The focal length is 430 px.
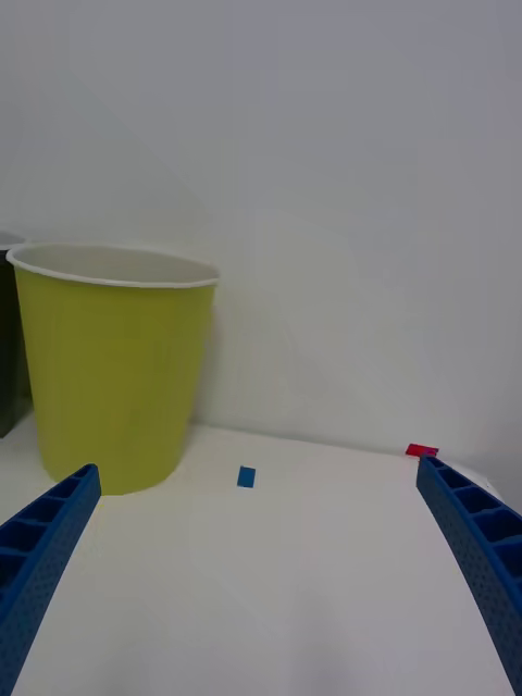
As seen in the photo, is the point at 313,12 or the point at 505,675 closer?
the point at 505,675

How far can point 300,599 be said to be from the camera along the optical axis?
1.167 ft

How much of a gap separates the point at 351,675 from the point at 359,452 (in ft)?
1.04

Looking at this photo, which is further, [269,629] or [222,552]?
[222,552]

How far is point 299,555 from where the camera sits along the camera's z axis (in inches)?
15.85

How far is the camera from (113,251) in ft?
1.69

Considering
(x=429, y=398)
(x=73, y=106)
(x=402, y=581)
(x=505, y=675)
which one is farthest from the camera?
(x=429, y=398)

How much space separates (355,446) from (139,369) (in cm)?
35.1

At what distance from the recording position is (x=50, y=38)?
462 millimetres

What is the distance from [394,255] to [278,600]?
1.290ft

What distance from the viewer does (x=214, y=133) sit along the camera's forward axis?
0.48 m

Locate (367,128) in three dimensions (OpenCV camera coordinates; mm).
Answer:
(124, -249, 475)

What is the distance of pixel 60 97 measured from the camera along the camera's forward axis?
479 millimetres

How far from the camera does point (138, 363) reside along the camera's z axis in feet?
1.26

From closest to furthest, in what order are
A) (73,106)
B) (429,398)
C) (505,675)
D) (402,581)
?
(505,675)
(402,581)
(73,106)
(429,398)

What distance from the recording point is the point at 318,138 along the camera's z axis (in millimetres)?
481

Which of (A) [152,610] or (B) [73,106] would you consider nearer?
(A) [152,610]

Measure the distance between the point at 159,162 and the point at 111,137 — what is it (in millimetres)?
61

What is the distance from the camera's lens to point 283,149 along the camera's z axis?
1.595 ft

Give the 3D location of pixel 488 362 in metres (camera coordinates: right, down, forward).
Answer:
(0.307, 0.015, 0.560)

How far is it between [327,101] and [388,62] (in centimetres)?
7.3

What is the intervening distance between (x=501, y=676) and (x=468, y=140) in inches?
19.97

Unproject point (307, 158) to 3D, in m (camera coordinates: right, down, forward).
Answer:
(0.058, -0.221, 0.488)
